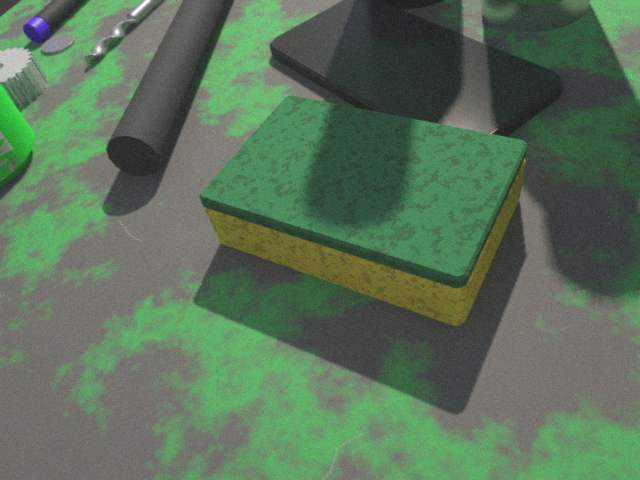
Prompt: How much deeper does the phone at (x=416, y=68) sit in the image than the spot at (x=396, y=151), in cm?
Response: Looks like 6.9 cm.

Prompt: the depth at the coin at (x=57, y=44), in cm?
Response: Depth: 37.6 cm.

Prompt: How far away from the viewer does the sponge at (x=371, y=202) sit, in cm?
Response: That's 19.3 cm.

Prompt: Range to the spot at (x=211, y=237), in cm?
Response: Maybe 23.5 cm.

